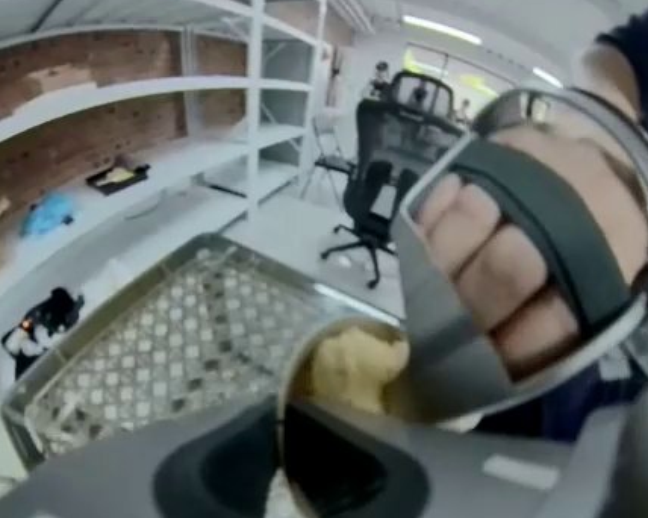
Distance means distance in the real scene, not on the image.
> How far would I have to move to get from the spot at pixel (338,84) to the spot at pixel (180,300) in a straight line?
About 3784 mm, straight-line.
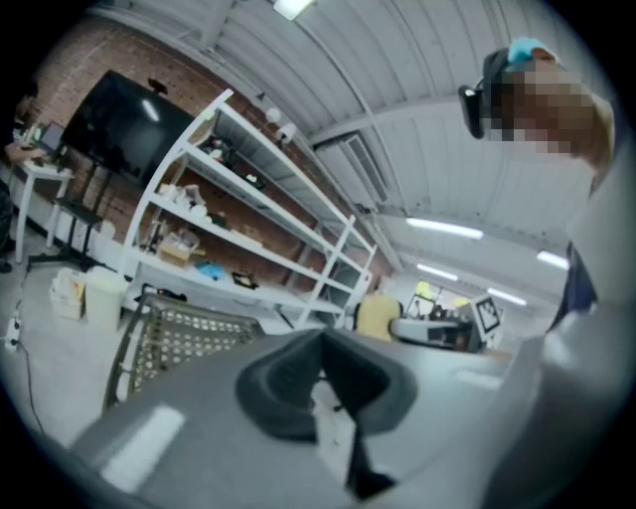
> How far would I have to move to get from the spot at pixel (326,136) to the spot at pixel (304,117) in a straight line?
About 416 mm, straight-line.
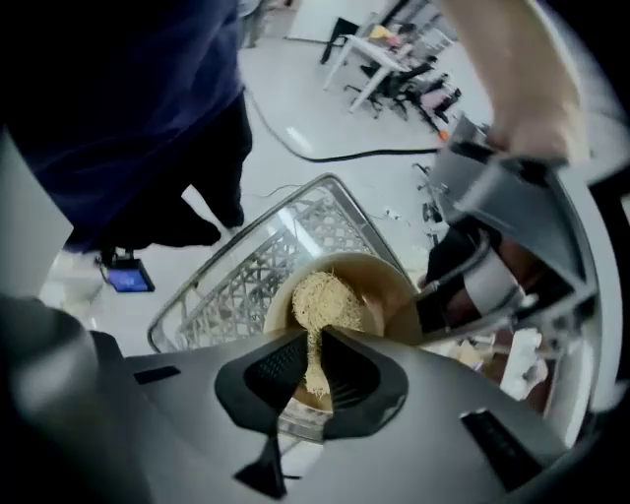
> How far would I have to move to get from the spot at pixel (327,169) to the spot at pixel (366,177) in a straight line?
About 399 mm, straight-line.
